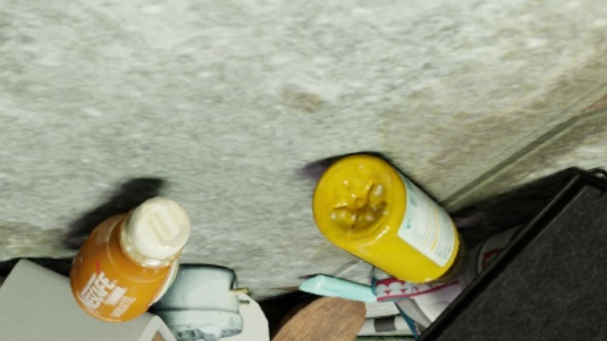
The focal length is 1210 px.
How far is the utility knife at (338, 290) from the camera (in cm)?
103.2
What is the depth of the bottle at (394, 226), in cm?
73.8
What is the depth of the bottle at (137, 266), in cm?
74.1
